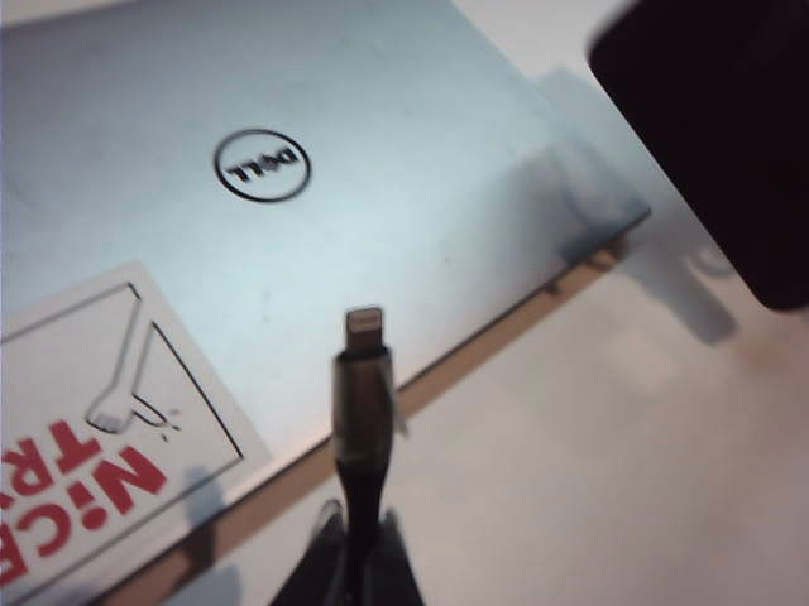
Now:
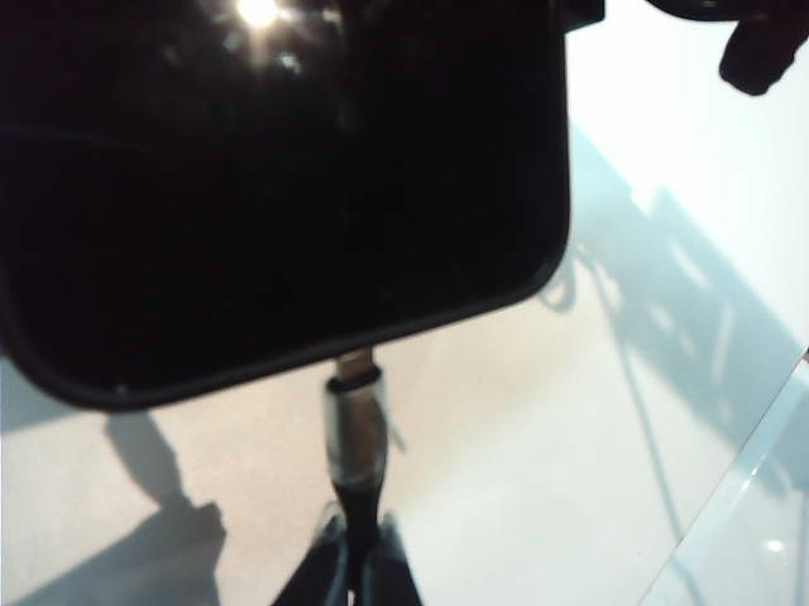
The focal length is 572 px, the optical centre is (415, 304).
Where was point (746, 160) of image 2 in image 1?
out of view
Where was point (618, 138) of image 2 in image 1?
hidden
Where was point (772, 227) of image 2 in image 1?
out of view
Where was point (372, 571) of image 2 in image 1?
on the gripper
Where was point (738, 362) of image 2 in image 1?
out of view
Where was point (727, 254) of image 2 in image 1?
out of view
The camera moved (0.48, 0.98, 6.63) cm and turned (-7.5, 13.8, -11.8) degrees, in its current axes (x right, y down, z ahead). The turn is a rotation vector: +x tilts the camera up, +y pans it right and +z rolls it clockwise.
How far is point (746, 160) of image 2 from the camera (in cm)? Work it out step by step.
In image 1: out of view, so can't triangulate
Depth by eye ≈ 37.9 cm
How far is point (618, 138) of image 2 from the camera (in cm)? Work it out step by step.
In image 1: hidden, so can't triangulate
Depth by eye ≈ 30.5 cm
